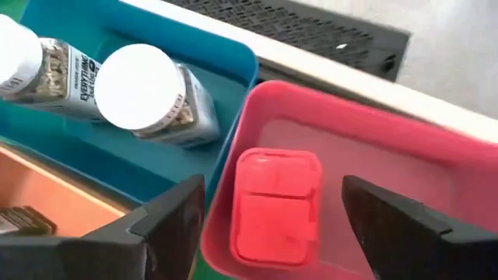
Q1. Imagine someone sliding the pink tray at <433, 164> over to the blue tray at <137, 166>. Right or left, in the image? Answer in JSON.
A1. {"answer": "left"}

Q2. Say the robot moves its gripper 5.3 centimetres forward in the direction it's pointing. Would the fingertips end up short of where they'd be level with the pink tray at <433, 164>? Answer in JSON.
A2. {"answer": true}

Q3. Say the robot moves its gripper 5 centimetres forward in the direction it's pointing. Would the fingertips end up past where they'd be level with the blue tray at <137, 166>? Answer in JSON.
A3. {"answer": false}

